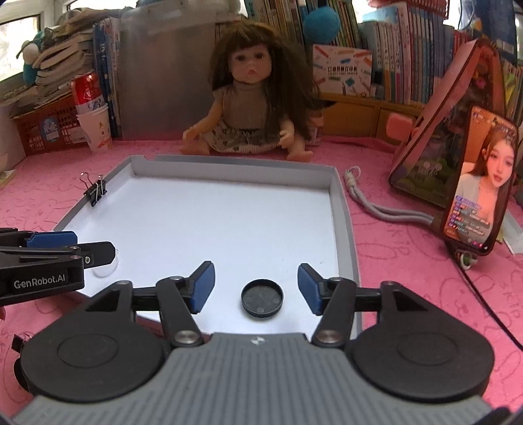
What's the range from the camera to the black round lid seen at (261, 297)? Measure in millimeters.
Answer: about 188 millimeters
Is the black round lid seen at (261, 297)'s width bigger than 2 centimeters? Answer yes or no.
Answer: yes
